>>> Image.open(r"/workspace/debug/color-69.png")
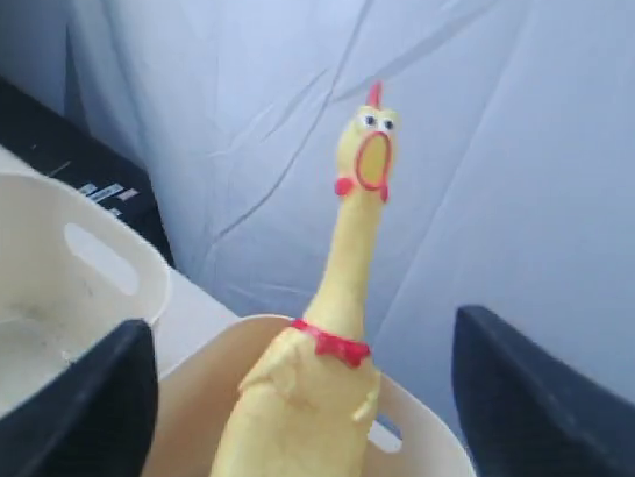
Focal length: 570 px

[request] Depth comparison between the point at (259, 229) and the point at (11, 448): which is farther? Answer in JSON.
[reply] {"value": "point at (259, 229)"}
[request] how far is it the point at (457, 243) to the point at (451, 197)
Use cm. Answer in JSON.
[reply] {"value_cm": 4.5}
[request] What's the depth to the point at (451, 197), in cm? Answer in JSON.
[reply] {"value_cm": 50.7}
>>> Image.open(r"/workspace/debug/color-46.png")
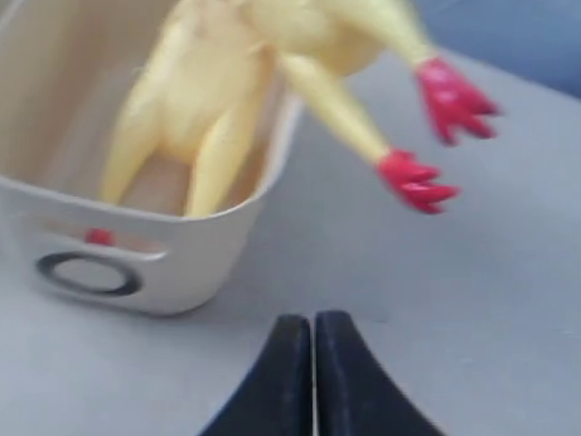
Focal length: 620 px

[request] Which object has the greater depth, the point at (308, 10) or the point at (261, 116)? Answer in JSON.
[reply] {"value": "point at (261, 116)"}
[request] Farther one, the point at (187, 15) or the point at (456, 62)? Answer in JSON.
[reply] {"value": "point at (456, 62)"}
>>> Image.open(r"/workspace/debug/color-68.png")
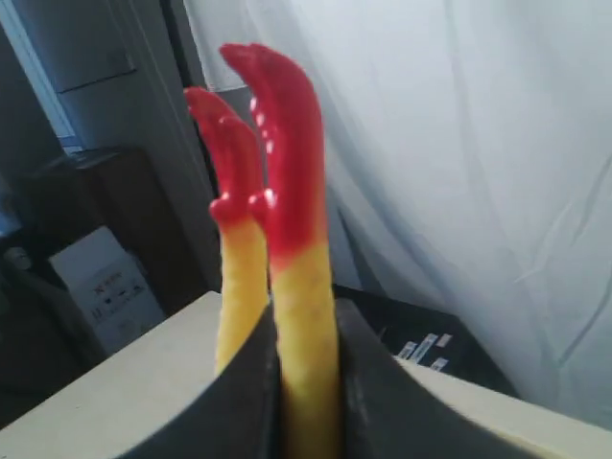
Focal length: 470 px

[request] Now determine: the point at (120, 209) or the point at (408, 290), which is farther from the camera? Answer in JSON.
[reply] {"value": "point at (120, 209)"}
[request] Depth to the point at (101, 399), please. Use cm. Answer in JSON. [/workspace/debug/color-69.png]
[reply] {"value_cm": 9.2}
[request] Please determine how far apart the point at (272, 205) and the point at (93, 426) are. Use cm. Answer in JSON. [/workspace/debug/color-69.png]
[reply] {"value_cm": 54.9}
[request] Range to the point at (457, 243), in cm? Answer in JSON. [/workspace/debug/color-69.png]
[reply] {"value_cm": 52.4}
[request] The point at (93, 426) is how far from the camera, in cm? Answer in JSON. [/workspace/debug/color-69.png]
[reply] {"value_cm": 8.9}
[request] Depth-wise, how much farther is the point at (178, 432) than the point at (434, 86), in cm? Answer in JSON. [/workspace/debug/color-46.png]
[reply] {"value_cm": 10.8}
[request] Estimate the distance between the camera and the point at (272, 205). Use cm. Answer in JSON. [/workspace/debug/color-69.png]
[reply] {"value_cm": 63.4}
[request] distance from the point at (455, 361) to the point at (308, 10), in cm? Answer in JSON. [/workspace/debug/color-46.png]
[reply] {"value_cm": 29.0}
